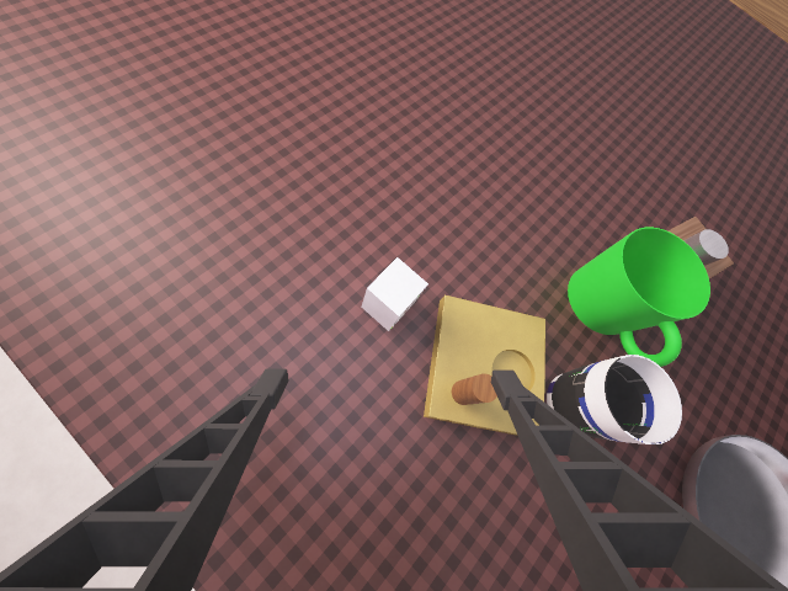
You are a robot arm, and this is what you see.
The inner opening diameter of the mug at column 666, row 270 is 7.6 cm.
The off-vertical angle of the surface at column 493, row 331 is 90°.
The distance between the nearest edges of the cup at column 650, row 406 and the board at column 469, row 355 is 1.0 cm.
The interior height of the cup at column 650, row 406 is 6.9 cm.
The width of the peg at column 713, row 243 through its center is 2.8 cm.
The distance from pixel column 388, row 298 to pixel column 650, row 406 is 20.7 cm.
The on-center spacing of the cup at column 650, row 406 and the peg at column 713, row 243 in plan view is 17.3 cm.
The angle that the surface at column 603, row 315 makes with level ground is 87°.
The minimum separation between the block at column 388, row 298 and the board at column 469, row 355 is 2.2 cm.
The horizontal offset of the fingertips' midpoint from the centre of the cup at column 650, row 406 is 17.6 cm.
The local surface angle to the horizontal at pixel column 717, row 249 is 0°.
